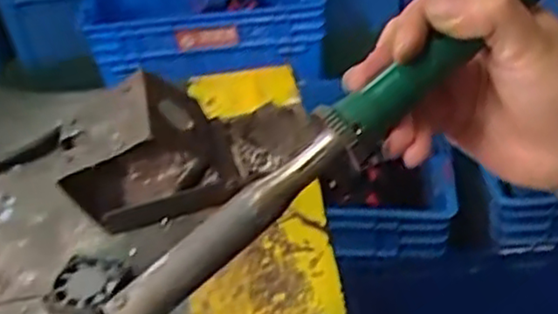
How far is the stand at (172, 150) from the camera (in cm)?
48.0
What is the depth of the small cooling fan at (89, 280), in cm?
42.3
